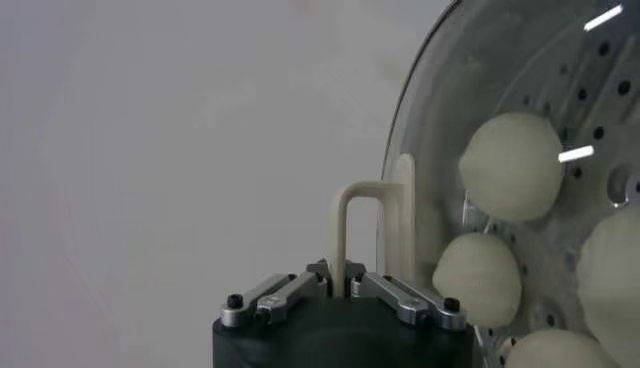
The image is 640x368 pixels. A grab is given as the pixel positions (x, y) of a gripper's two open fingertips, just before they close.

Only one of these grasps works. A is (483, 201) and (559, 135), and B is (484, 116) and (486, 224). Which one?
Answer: A

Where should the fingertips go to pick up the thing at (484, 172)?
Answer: [[511, 106], [512, 228]]

